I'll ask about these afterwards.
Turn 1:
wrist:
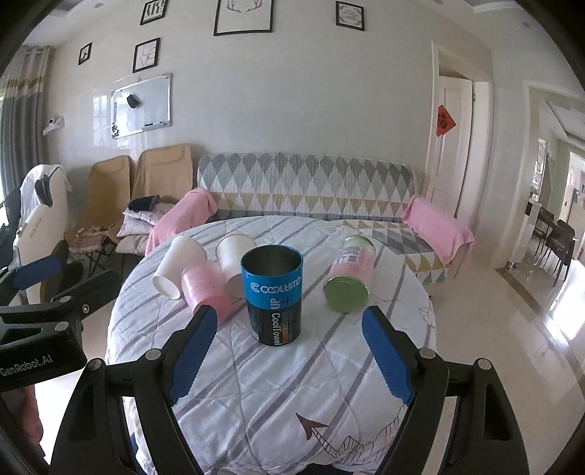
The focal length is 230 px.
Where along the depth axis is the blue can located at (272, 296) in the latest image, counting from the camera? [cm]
21.6
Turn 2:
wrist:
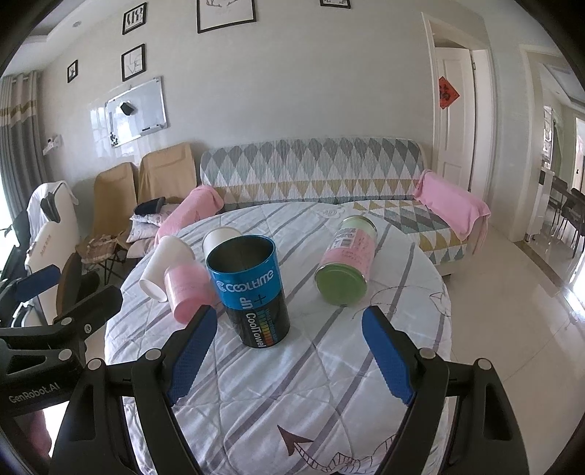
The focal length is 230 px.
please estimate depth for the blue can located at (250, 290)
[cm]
18.5
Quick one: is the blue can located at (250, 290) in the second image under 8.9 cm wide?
Yes
